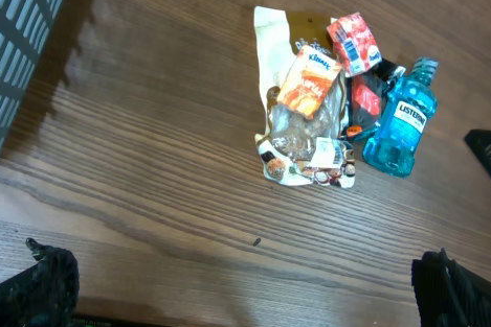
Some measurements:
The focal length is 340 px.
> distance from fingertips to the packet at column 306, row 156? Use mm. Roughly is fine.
Approximately 344mm.
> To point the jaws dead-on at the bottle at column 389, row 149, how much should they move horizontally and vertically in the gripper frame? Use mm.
194mm to the right; 131mm down.
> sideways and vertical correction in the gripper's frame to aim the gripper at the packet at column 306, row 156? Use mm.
73mm to the right; 123mm down.
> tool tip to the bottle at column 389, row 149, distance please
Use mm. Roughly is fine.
Approximately 420mm.
